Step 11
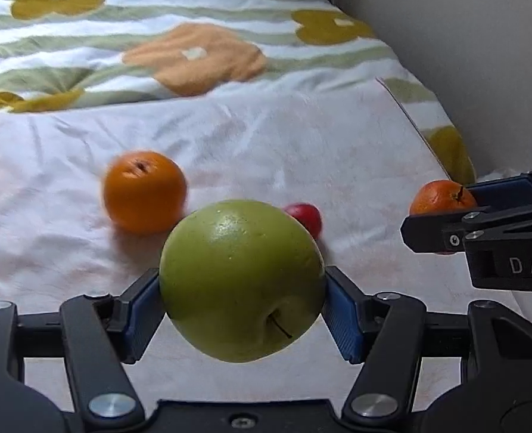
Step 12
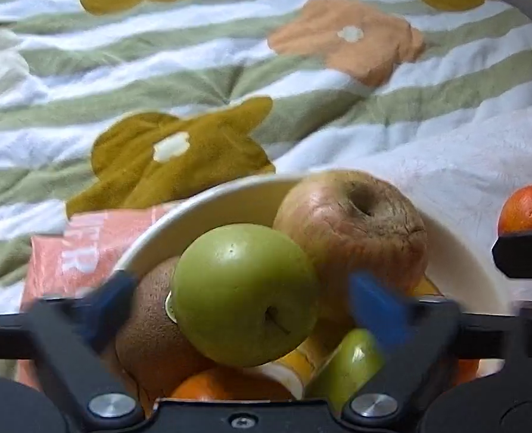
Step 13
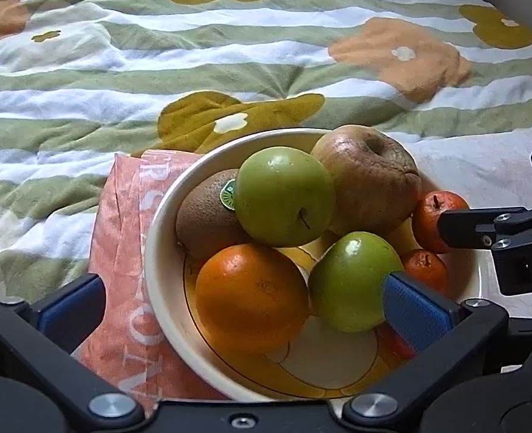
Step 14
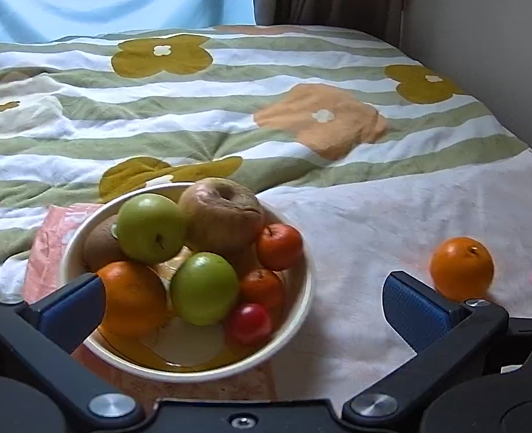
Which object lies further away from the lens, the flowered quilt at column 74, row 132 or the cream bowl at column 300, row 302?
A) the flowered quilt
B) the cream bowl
A) the flowered quilt

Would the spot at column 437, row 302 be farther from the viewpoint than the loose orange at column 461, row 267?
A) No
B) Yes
A) No

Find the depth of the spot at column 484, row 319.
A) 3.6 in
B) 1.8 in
A) 3.6 in

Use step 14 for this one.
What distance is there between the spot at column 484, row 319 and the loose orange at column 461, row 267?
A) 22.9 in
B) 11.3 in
B) 11.3 in

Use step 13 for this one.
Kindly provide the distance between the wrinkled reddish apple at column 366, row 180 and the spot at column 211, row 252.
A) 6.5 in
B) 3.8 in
B) 3.8 in

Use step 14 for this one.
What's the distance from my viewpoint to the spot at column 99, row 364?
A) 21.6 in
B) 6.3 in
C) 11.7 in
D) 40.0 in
C) 11.7 in

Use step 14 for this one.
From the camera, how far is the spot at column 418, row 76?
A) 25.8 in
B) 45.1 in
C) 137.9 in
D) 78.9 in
B) 45.1 in

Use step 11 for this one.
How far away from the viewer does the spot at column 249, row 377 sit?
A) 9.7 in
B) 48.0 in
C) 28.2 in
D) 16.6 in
A) 9.7 in

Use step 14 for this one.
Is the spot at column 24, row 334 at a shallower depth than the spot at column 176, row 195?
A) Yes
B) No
A) Yes

